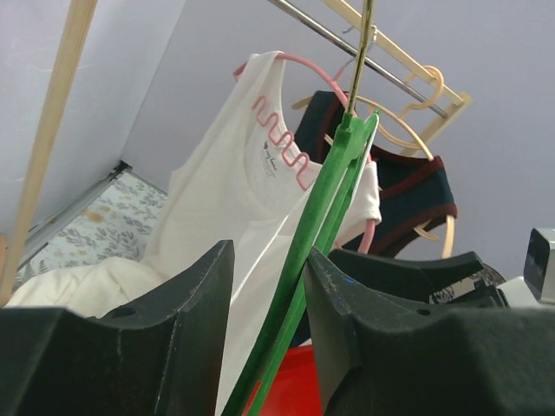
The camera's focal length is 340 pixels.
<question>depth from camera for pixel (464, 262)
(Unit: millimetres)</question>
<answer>261</answer>
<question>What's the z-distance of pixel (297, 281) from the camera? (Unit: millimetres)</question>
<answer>128</answer>
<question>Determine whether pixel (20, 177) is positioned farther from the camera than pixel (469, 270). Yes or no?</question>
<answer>Yes.</answer>
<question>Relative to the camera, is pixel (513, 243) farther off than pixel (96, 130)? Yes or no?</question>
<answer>Yes.</answer>
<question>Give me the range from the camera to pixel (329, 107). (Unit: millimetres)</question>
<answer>638</answer>
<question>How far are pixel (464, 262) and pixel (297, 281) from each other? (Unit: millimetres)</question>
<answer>193</answer>
